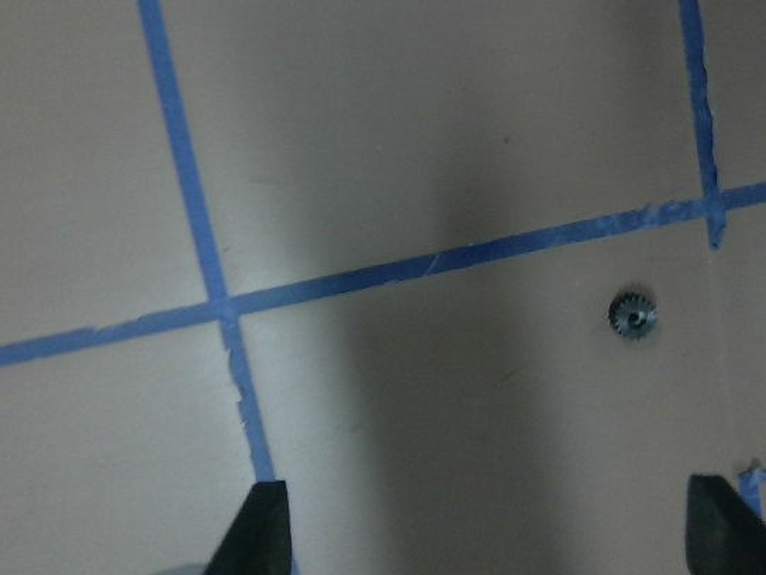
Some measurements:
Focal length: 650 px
### Distance the end effector must still advance to draw even with the gear, in inches? Round it. Format: JSON
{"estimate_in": 6}

### Gripper aimed at the gear, within 2 in? Format: JSON
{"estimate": false}

